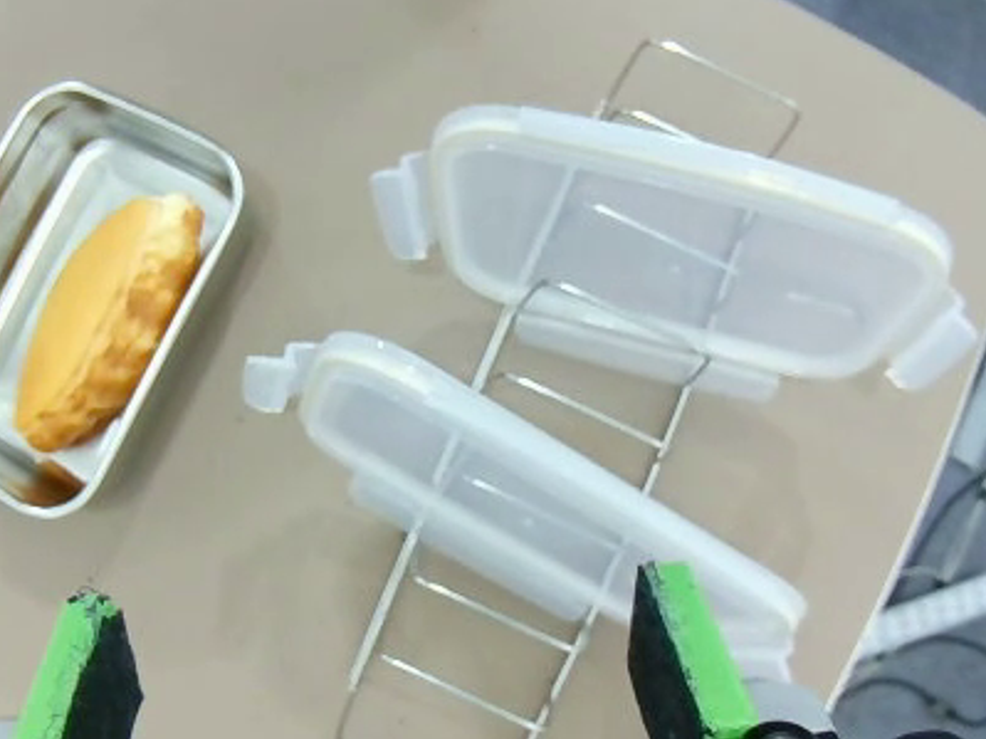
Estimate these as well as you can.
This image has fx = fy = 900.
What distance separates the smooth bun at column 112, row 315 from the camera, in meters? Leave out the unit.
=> 0.398
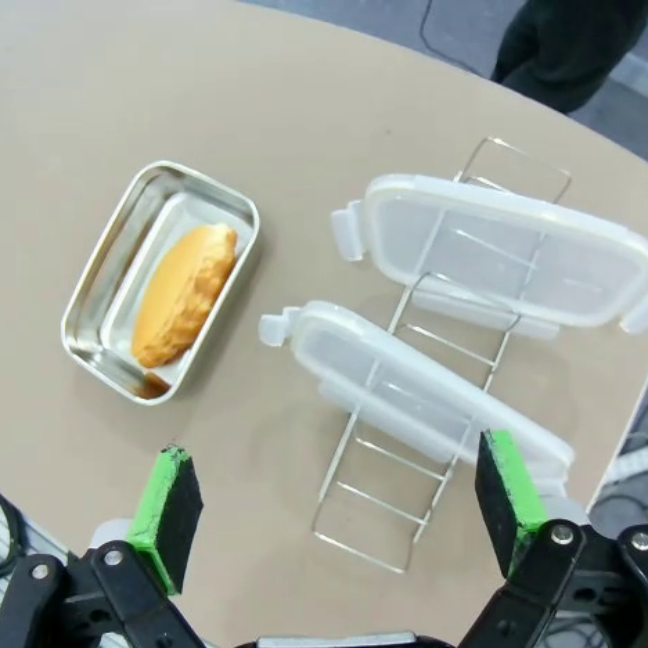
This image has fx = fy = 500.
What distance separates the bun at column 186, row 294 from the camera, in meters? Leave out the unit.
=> 0.400
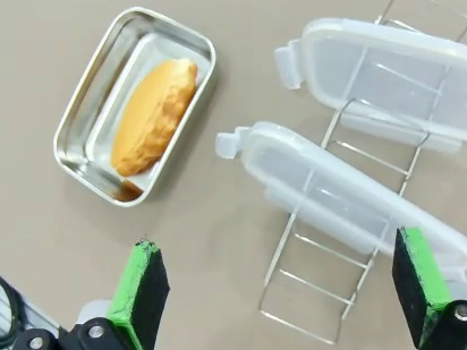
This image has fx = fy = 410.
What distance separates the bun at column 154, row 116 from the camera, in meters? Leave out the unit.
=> 0.400
